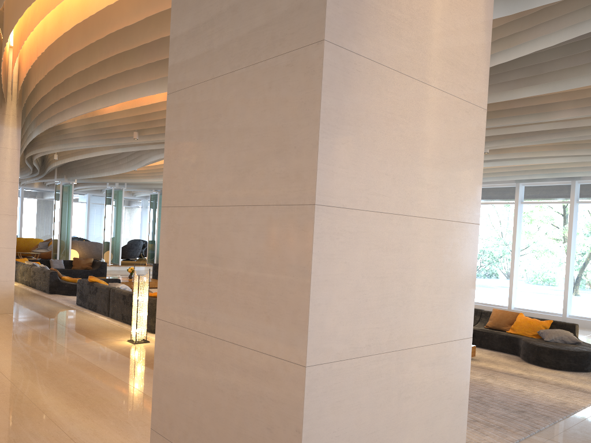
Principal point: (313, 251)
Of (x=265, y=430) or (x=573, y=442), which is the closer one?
(x=265, y=430)

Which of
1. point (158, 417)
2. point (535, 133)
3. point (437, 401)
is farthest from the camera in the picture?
point (535, 133)

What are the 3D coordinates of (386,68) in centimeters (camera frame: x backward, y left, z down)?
(-220, -31, -78)

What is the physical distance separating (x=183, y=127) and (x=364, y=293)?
133 centimetres

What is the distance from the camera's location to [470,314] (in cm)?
280

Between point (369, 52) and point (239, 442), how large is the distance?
1767 millimetres

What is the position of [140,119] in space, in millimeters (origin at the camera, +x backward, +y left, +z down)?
(-9573, 3230, -2458)

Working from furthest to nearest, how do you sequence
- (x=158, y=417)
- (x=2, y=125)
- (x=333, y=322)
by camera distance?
1. (x=2, y=125)
2. (x=158, y=417)
3. (x=333, y=322)

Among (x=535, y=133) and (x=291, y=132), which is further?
(x=535, y=133)

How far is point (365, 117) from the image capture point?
212cm

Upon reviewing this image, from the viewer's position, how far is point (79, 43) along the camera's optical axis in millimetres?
6090

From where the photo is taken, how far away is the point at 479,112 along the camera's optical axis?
274 cm

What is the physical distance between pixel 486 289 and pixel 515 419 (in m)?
9.33

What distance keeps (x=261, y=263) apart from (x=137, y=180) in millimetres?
18070

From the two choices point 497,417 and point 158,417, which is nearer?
point 158,417

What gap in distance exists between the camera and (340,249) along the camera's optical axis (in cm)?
206

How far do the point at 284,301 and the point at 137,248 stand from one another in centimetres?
2442

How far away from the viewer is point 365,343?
220 centimetres

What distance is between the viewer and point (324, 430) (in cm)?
206

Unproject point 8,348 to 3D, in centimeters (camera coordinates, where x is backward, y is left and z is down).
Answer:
(-706, 420, 135)

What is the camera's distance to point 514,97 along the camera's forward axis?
19.5 feet

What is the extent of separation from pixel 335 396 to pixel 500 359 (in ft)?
22.1

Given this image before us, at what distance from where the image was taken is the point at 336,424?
6.91ft
